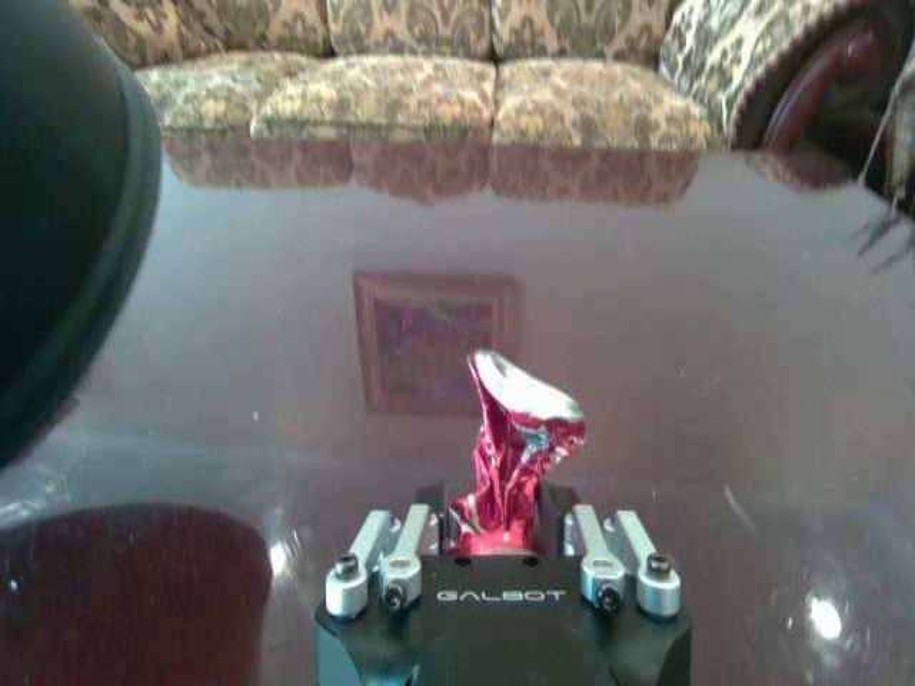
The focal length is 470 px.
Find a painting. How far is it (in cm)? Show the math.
Location: (421, 322)
Edge pixels: (359, 342), (517, 346)
Size in pixels = √((517 − 359)² + (346 − 342)²) = 158 px
Actual size ≈ 13.2 cm
Distance = focal length × actual size / size in pixels = 470 × 13.2 / 158 = 39.3 cm
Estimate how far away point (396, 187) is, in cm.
61.9
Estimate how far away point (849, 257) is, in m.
0.486
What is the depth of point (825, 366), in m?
0.365
